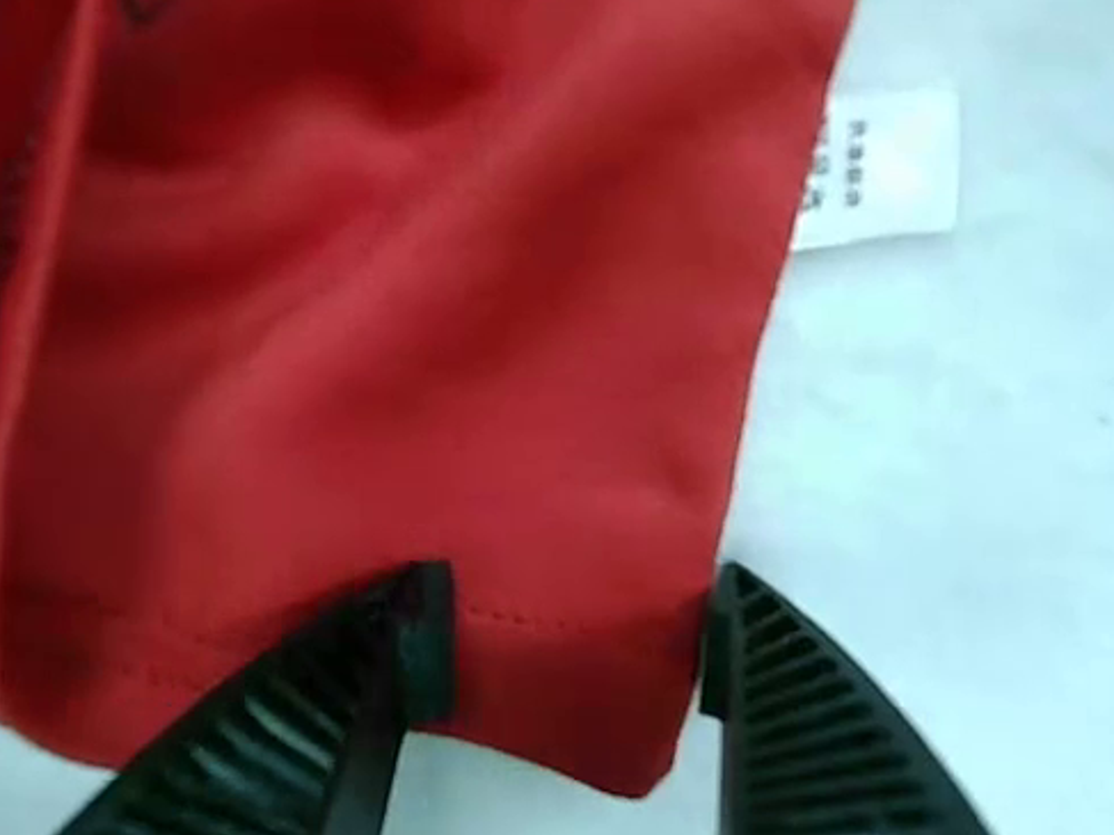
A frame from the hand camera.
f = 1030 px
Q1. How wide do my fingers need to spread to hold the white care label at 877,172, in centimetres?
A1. 1.4 cm

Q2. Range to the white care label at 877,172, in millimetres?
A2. 104 mm

